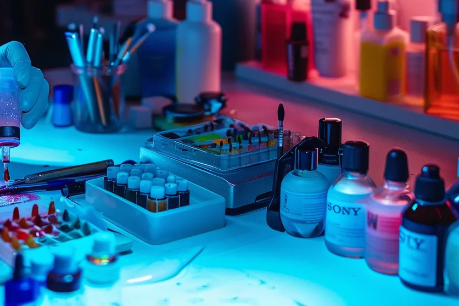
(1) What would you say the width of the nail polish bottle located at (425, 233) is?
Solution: 0.04 m.
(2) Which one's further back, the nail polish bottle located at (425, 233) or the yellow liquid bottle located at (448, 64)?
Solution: The yellow liquid bottle.
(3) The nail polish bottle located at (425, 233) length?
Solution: 0.10 m.
